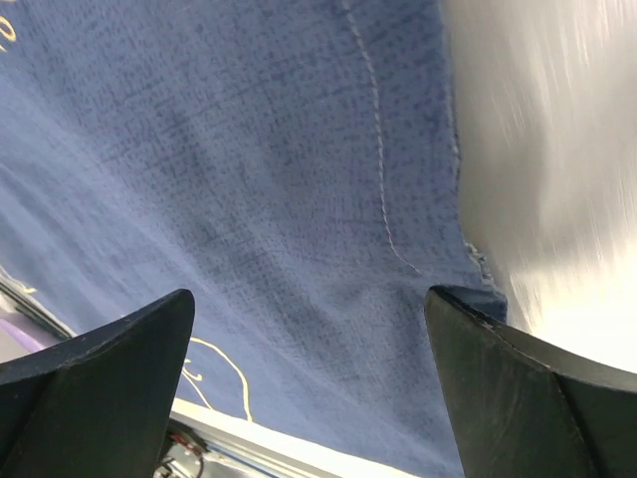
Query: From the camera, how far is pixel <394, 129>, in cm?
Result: roughly 10.5 centimeters
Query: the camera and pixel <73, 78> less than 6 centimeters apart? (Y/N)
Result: N
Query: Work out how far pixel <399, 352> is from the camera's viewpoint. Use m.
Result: roughly 0.169 meters
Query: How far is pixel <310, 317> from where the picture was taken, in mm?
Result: roughly 184 millimeters
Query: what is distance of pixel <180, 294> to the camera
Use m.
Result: roughly 0.137 meters
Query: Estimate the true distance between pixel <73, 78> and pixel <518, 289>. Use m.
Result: roughly 0.184 meters
